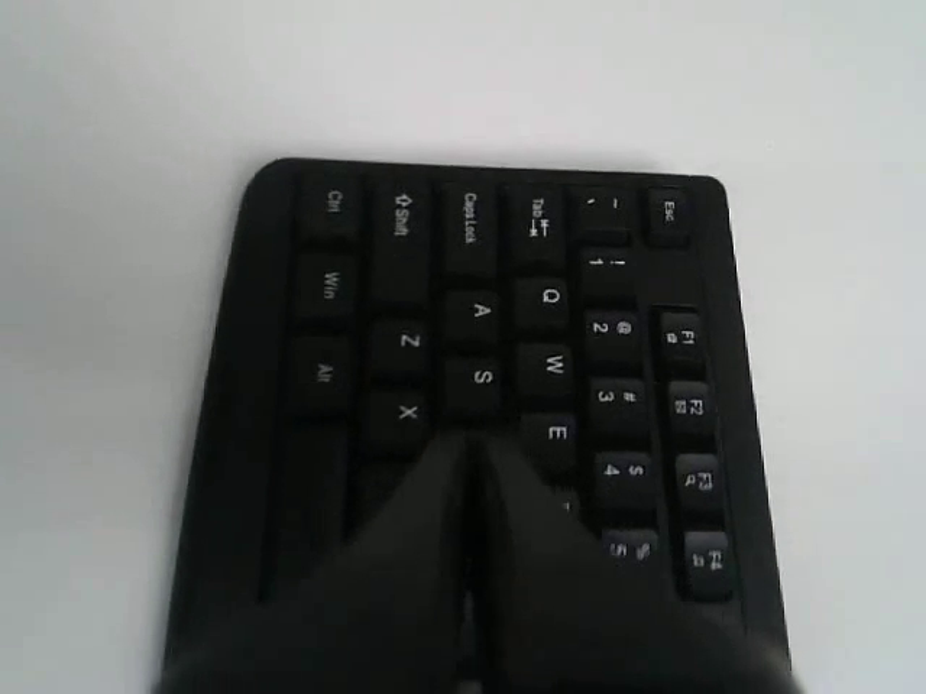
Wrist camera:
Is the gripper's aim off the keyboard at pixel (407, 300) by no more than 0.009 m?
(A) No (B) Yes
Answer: A
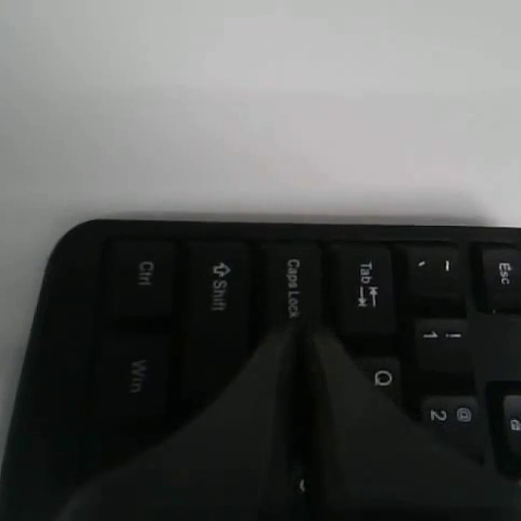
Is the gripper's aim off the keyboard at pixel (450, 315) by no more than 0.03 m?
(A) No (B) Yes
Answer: A
